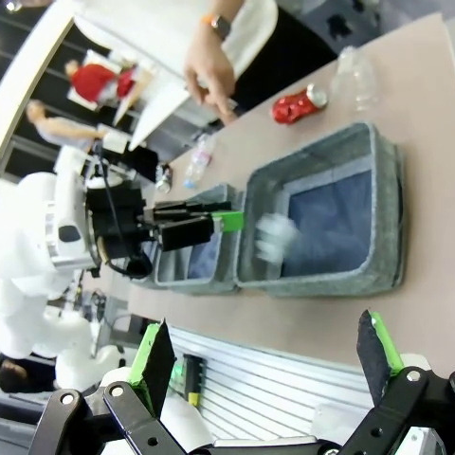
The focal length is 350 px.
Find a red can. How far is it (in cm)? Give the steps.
Position in the image: (291, 108)
Edge pixels: (294, 94), (304, 116)
Span in the image = sqrt((304 - 294)**2 + (116 - 94)**2) = 24 px
Physical span ~ 5.0 cm
Distance from the camera = focal length * physical span / span in the image = 350 * 5.0 / 24 = 72.9 cm
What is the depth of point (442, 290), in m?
0.37
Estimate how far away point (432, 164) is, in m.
0.43
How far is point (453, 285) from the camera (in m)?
0.36
